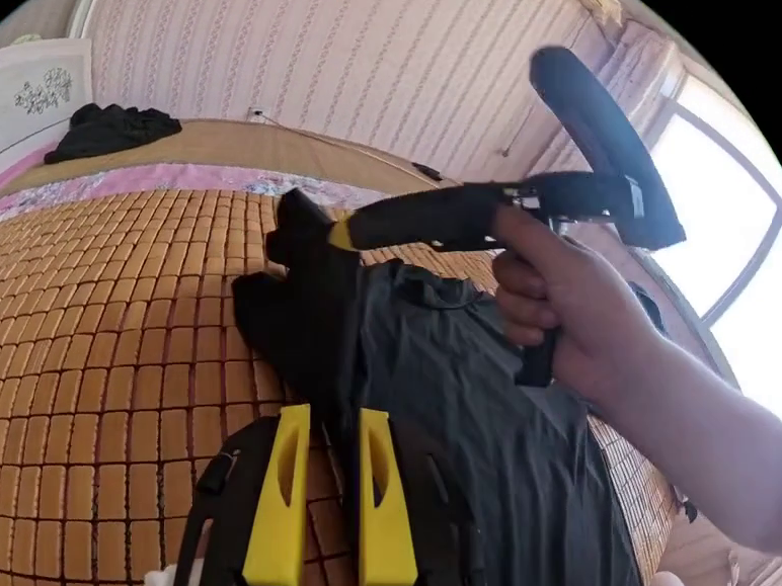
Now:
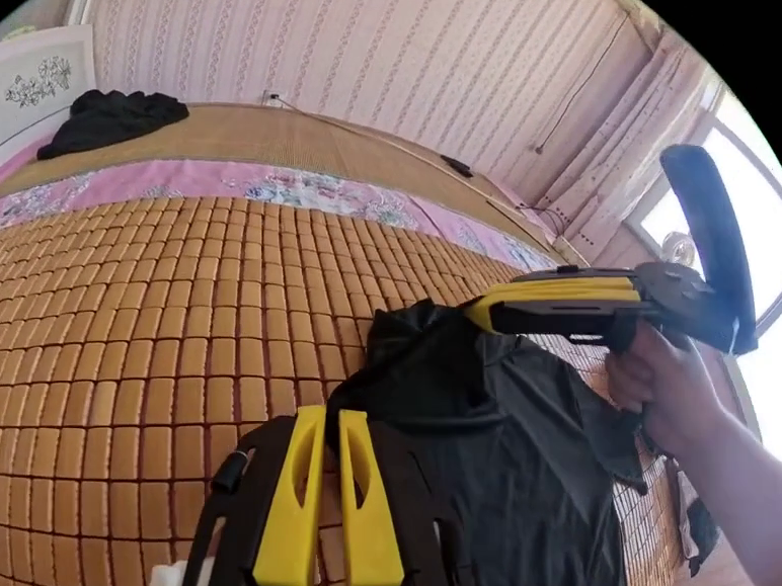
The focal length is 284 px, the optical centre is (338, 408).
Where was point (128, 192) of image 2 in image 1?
[140, 186]
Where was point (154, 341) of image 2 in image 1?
[178, 278]
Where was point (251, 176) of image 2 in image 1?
[246, 176]
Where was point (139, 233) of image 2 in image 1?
[157, 212]
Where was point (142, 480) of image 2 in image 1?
[167, 364]
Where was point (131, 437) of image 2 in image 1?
[159, 336]
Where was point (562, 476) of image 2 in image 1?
[534, 399]
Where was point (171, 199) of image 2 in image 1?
[181, 191]
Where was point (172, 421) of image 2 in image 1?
[195, 325]
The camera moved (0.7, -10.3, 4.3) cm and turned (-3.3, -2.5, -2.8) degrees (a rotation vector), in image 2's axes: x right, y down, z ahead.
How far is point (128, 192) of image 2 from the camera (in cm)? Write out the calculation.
In image 1: (140, 186)
Lens distortion: too large to triangulate
Depth by eye ≈ 30.4 cm
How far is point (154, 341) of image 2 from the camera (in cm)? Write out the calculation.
In image 1: (178, 278)
Lens distortion: too large to triangulate
Depth by eye ≈ 21.3 cm
